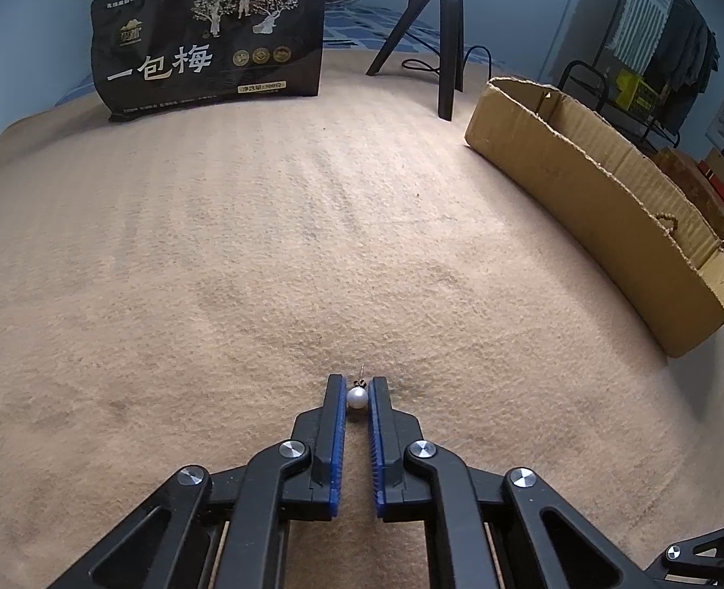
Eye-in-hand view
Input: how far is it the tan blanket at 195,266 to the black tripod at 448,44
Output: 31.3cm.
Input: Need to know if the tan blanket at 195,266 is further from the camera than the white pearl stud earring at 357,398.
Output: Yes.
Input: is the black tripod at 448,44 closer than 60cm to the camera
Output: Yes.
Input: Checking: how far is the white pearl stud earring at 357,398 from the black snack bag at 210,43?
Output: 31.5cm.
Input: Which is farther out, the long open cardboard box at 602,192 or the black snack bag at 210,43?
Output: The black snack bag.
